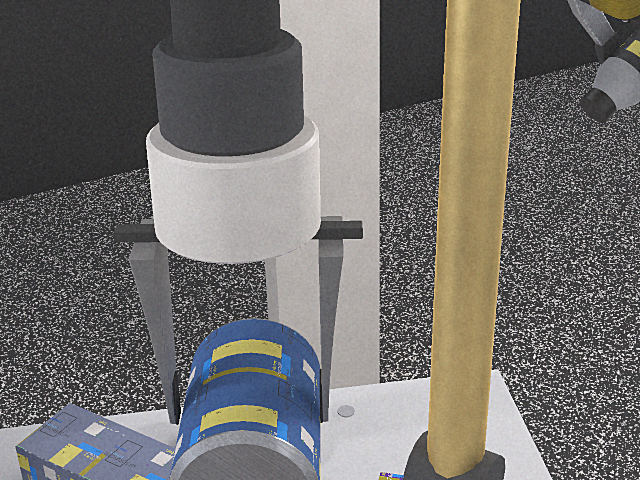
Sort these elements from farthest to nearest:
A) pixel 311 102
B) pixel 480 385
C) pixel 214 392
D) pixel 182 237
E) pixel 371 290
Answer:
pixel 371 290 > pixel 311 102 > pixel 480 385 > pixel 214 392 > pixel 182 237

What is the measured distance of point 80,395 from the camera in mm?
2405

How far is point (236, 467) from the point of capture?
1.663 ft

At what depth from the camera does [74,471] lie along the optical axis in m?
0.950

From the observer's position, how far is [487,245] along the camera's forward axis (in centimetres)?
66.4

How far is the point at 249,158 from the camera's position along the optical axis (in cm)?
45.8

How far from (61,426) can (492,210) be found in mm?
532

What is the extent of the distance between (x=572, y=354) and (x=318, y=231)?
2.084 metres

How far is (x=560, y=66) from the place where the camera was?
400.2 centimetres

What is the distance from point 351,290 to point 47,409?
741 mm

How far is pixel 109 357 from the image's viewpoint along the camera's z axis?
2.526 metres

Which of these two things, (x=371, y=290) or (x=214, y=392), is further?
(x=371, y=290)

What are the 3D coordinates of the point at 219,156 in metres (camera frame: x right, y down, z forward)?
(-0.044, -0.036, 0.460)

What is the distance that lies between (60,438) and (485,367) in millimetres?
457

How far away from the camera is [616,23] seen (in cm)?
403.3

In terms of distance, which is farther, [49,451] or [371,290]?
[371,290]

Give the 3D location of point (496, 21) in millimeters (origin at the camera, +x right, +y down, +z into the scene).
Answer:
(98, -122, 593)
